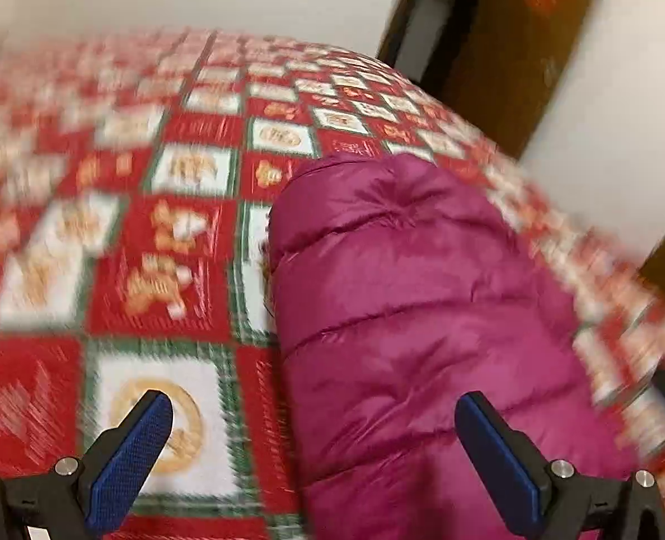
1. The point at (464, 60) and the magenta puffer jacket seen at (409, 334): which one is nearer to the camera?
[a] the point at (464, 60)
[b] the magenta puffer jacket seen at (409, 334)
[b]
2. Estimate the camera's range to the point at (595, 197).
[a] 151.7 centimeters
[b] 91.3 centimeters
[a]
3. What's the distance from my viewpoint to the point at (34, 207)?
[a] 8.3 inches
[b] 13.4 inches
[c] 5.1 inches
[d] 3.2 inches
[a]
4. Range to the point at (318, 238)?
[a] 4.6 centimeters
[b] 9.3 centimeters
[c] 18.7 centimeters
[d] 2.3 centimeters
[c]
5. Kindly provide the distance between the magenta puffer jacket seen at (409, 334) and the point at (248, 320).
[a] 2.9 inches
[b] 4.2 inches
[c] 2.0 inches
[b]
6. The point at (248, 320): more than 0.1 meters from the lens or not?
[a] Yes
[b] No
[a]
